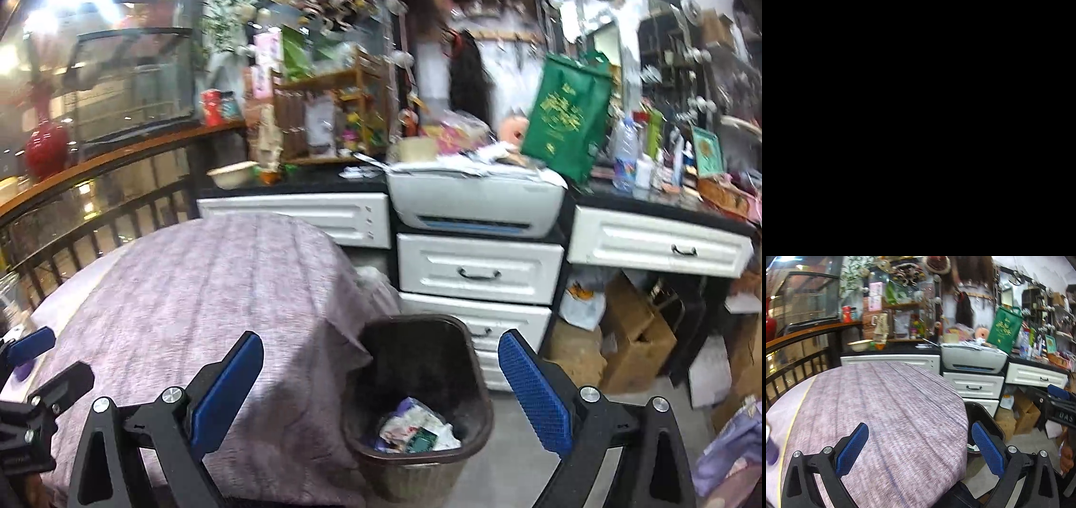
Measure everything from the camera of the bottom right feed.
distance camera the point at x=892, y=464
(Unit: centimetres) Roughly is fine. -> 17 centimetres
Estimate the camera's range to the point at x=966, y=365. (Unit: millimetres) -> 740 millimetres
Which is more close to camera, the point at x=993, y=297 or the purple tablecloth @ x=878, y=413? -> the purple tablecloth @ x=878, y=413
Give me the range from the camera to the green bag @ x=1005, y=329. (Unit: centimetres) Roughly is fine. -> 69 centimetres
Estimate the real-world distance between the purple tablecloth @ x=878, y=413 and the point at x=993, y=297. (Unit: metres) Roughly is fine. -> 1.24 metres
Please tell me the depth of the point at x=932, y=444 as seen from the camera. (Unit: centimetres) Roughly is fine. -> 21 centimetres
